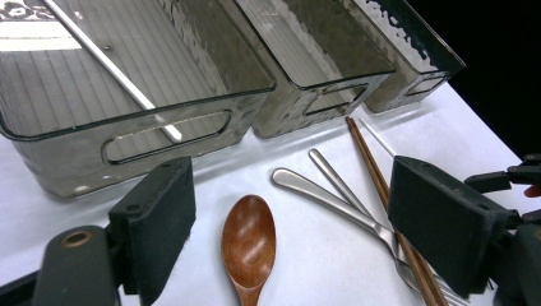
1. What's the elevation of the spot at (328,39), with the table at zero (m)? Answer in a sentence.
It's 0.034 metres up.
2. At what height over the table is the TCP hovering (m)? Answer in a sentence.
I'd estimate 0.117 metres.
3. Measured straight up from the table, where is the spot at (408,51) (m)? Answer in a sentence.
Its height is 0.033 metres.
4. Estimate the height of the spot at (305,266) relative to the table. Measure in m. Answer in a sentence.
Its height is 0.000 metres.
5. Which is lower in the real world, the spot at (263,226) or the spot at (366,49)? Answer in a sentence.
It's the spot at (263,226).
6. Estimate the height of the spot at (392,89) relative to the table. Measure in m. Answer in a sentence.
Its height is 0.044 metres.
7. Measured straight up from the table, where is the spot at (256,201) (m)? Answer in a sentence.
Its height is 0.018 metres.
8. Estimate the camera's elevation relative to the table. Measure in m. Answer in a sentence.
It's 0.205 metres up.
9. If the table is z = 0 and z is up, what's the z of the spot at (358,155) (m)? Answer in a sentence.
It's 0.000 metres up.
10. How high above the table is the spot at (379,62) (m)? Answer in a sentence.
Its height is 0.068 metres.
